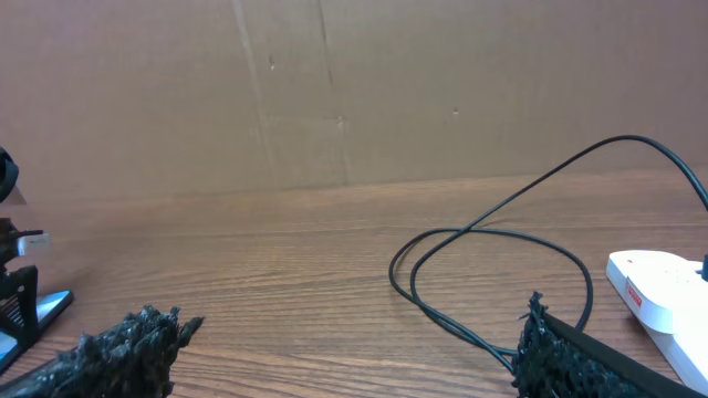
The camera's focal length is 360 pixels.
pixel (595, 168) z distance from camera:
56.1 centimetres.
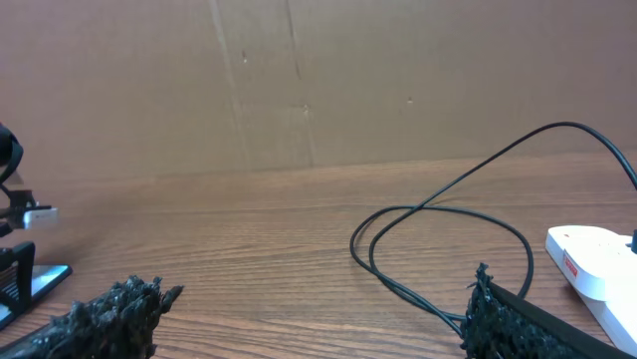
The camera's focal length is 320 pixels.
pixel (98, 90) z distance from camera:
69.6 centimetres.
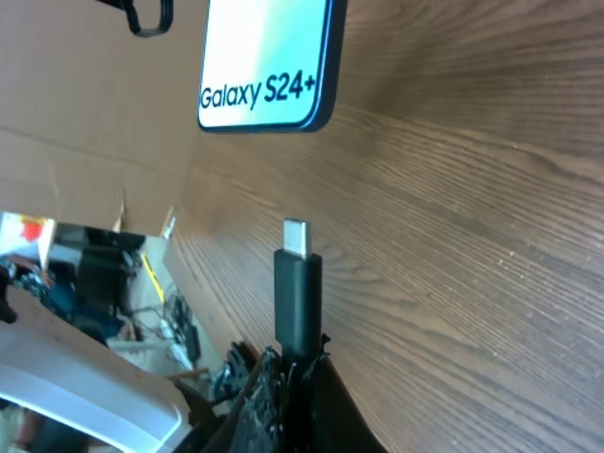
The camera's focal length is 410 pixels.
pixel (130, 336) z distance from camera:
336.9 centimetres.
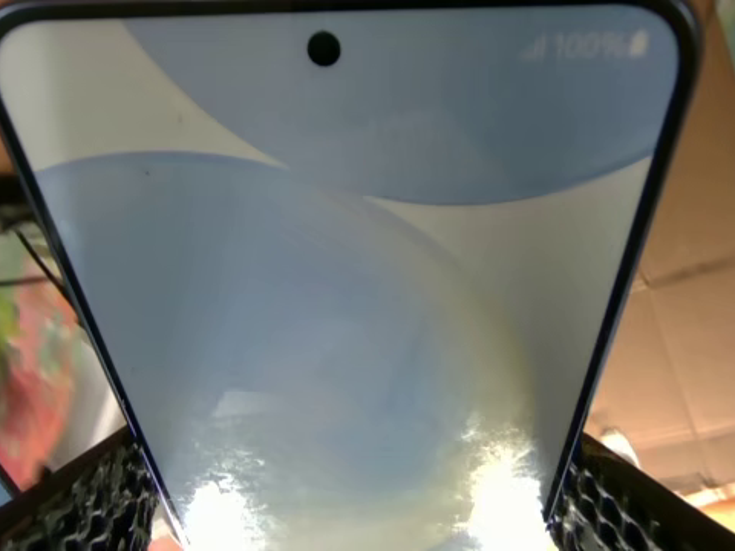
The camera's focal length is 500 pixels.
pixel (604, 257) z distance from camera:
6.3 centimetres.
